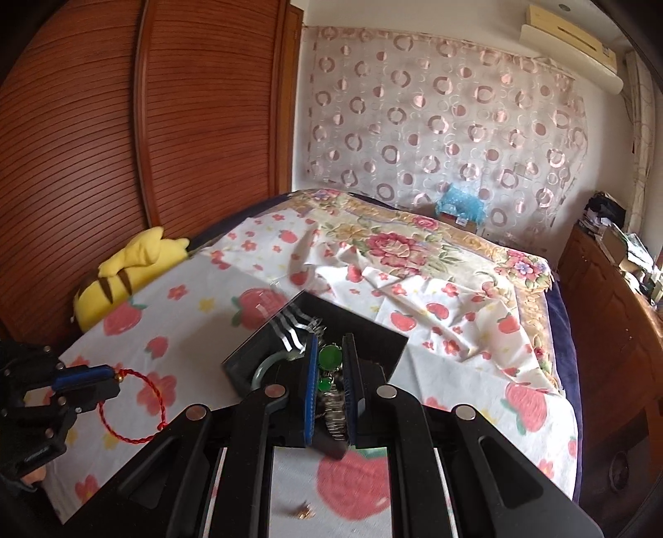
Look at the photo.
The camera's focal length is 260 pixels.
The camera sees the surface at 309,214 at a depth of 116.8 centimeters.
The camera sees the surface at 443,152 at a depth of 162.2 centimeters.
The camera sees the surface at 298,479 at a depth of 17.2 centimeters.
The camera sees the surface at 273,305 at a depth of 34.7 centimeters.
